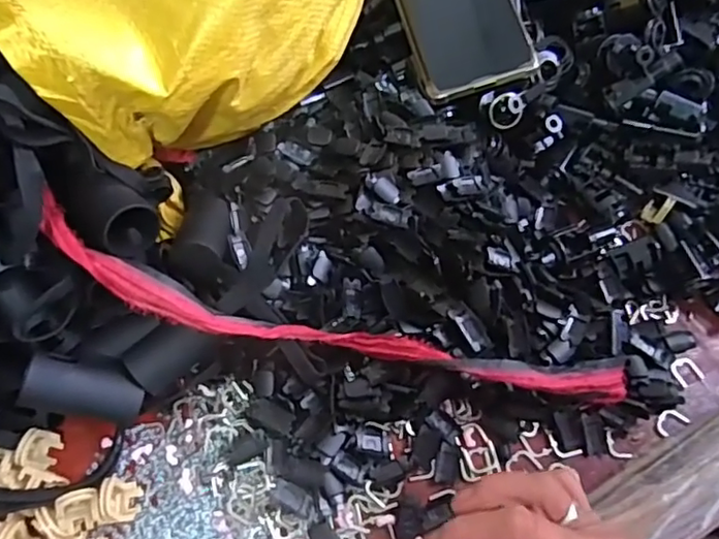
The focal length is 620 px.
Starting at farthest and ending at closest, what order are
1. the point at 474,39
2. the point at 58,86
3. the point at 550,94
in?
the point at 474,39 > the point at 550,94 > the point at 58,86

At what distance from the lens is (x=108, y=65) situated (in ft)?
0.95

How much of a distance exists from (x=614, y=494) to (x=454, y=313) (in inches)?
5.34

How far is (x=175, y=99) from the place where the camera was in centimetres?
30.5

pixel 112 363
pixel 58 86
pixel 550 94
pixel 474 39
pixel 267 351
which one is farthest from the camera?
pixel 474 39

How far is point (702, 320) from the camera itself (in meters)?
0.42

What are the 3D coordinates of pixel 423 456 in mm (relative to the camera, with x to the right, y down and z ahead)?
(38, 111, 364)

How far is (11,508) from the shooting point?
328 mm

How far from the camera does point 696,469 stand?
0.35 m

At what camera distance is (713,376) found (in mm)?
397

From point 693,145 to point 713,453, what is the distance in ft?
0.67

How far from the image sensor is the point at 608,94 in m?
0.43

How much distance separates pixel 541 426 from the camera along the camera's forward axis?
378 mm

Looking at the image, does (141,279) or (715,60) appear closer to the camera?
(141,279)

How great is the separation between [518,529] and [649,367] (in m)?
0.18

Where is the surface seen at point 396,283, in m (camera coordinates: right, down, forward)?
(0.022, 0.009, 0.377)

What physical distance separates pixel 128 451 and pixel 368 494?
14.2 centimetres

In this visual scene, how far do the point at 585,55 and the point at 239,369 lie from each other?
334 millimetres

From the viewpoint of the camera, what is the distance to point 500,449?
1.208 ft

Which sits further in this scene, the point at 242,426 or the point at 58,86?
the point at 242,426

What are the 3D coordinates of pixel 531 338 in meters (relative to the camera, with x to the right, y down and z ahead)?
(0.105, 0.042, 0.377)

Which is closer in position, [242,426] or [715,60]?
[242,426]

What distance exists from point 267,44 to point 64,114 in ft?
0.35
